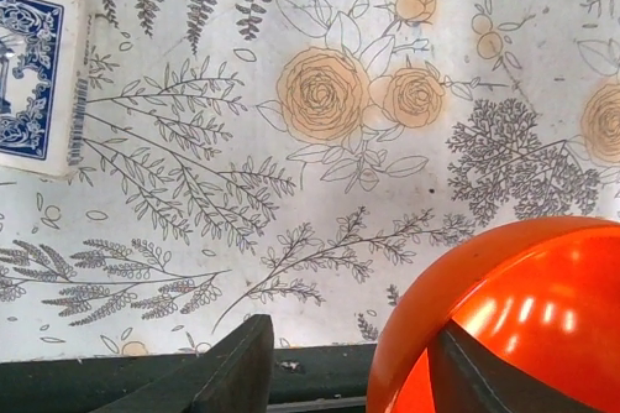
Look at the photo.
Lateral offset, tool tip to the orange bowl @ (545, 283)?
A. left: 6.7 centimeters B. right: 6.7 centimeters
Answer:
B
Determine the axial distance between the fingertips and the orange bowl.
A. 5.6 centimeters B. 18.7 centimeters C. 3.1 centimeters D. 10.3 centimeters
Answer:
C
